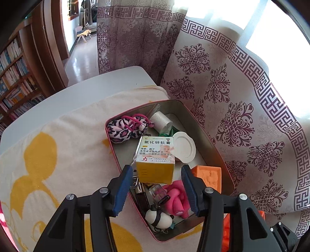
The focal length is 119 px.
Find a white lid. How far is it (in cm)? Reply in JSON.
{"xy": [184, 147], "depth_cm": 24.1}
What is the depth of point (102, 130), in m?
0.26
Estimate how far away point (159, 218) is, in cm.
16.0
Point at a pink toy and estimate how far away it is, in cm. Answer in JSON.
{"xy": [177, 197], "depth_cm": 18.0}
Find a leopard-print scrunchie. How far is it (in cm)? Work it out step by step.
Position in the image: (126, 130)
Edges: (107, 133), (150, 121)
Apparent size = sqrt((150 - 107)^2 + (133 - 121)^2) = 45 px
True size: about 9.0 cm
Distance from the camera = focal length * true size / apparent size = 119 * 9.0 / 45 = 23.8 cm
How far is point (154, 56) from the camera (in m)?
0.39
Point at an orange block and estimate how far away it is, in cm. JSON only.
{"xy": [209, 175], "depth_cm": 19.5}
